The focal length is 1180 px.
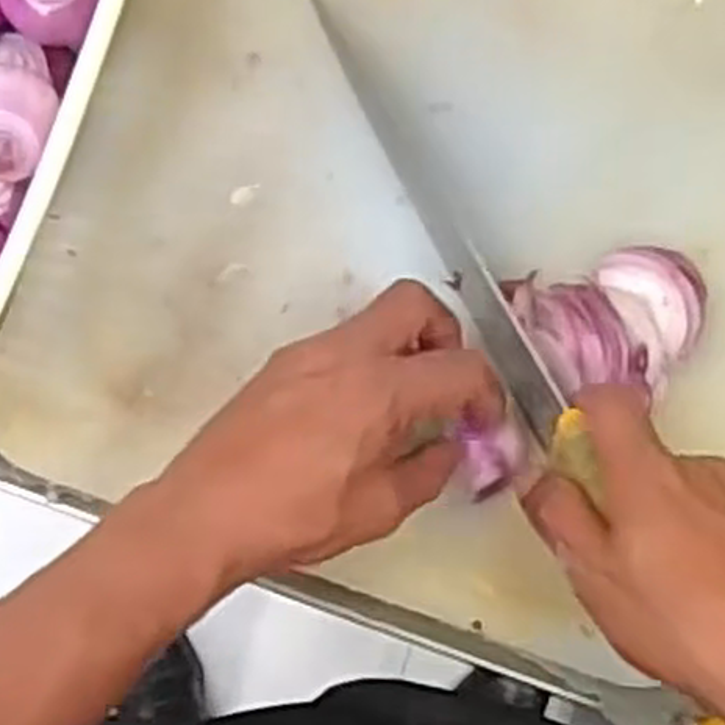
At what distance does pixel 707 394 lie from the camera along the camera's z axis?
1.818ft

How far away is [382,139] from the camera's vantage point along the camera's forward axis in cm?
55.7

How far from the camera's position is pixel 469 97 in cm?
56.5

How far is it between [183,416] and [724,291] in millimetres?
250

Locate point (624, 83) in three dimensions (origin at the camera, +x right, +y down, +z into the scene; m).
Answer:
(0.121, -0.130, 0.570)

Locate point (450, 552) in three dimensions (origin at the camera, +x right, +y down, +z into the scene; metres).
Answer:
(0.041, 0.091, 0.573)

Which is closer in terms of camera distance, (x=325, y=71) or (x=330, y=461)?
(x=330, y=461)

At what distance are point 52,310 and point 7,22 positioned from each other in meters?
0.133

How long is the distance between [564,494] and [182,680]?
955 mm

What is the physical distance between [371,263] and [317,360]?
110 millimetres

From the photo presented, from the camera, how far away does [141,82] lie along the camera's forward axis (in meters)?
0.547

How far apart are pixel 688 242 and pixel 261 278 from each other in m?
0.195

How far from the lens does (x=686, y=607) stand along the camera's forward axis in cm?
41.2

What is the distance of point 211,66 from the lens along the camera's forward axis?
0.553 meters

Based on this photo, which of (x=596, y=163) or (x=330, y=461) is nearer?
(x=330, y=461)

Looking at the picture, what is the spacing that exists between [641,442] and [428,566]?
15.4 cm

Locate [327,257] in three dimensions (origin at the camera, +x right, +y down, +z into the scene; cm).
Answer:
(-1.7, -4.9, 55.1)

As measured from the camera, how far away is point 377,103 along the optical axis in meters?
0.561

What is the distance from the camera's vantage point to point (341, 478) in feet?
1.443

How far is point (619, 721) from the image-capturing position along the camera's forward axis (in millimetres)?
532
